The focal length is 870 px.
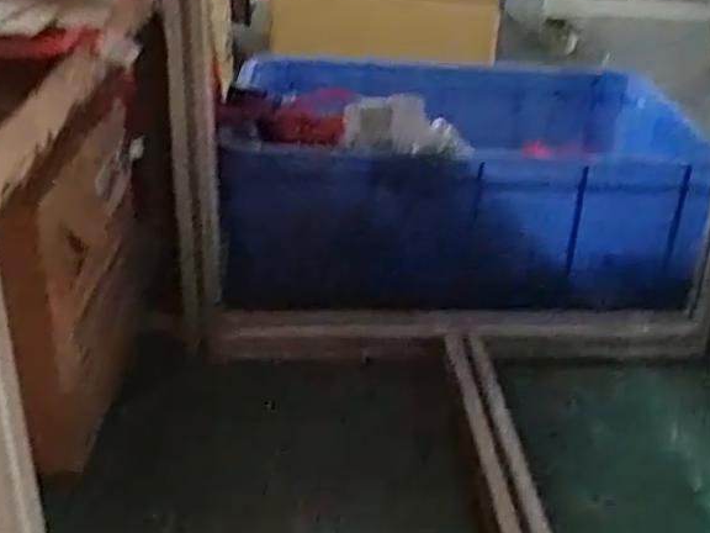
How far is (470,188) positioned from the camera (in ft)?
3.557

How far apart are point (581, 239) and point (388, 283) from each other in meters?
0.272

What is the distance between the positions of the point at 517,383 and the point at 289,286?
43.1 cm

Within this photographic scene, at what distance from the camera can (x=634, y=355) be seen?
973mm

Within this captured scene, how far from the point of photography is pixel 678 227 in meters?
1.105

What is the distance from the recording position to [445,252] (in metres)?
1.182

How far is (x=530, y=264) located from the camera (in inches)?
46.35

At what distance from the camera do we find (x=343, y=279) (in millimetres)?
1237

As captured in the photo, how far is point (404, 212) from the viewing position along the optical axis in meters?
1.130

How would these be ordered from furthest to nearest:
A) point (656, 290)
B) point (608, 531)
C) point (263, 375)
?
point (656, 290) → point (263, 375) → point (608, 531)

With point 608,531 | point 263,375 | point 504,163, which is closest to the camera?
point 608,531

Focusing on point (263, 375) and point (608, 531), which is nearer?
point (608, 531)

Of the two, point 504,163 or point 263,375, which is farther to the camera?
point 504,163

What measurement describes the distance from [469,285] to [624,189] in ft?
0.837

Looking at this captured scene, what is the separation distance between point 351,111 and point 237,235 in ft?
0.915

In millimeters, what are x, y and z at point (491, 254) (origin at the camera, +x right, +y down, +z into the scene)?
(186, -16, 1178)

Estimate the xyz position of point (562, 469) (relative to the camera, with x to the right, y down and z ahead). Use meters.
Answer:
(0.201, 0.196, 0.836)

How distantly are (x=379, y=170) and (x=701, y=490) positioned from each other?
512 millimetres

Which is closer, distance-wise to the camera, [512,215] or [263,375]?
[263,375]

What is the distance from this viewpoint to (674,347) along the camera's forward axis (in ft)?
3.240

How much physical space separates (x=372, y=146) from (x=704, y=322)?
1.457 ft

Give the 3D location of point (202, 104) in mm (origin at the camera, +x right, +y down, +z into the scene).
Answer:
(-147, -157, 837)

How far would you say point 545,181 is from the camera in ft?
3.510
